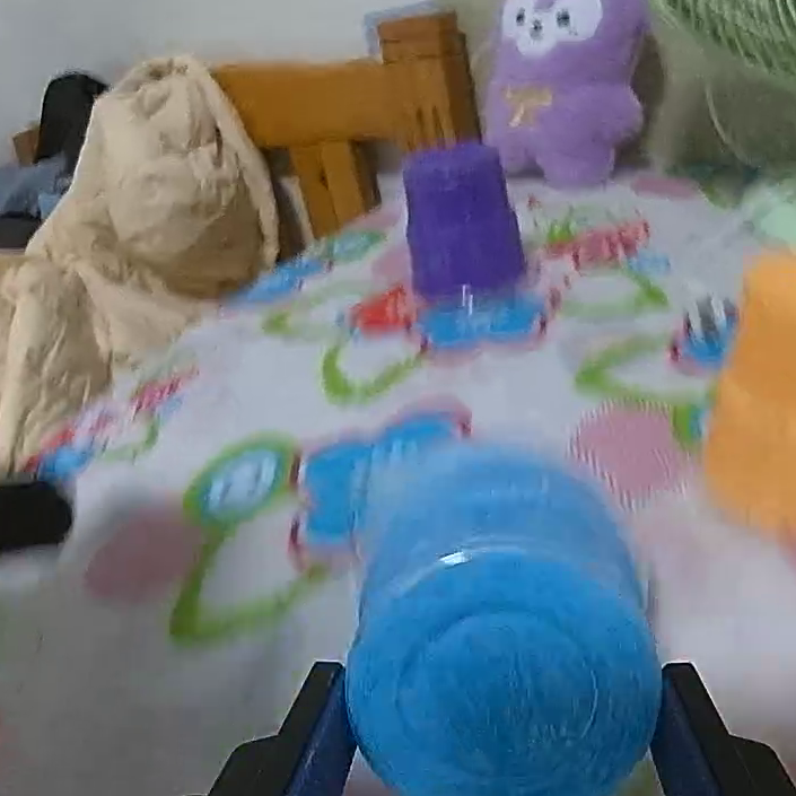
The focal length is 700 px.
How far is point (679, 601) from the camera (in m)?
0.21
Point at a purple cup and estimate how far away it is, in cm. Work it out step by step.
Pixel: (461, 218)
Endpoints: (406, 232), (513, 210)
Size in pixels = √((513 − 406)² + (232 − 210)²) = 109 px
Actual size ≈ 5.7 cm
Distance = focal length × actual size ÷ size in pixels = 700 × 5.7 ÷ 109 = 36.6 cm
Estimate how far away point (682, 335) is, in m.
0.32
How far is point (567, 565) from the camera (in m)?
0.10
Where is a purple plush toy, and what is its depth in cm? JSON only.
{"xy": [561, 111], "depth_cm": 46.0}
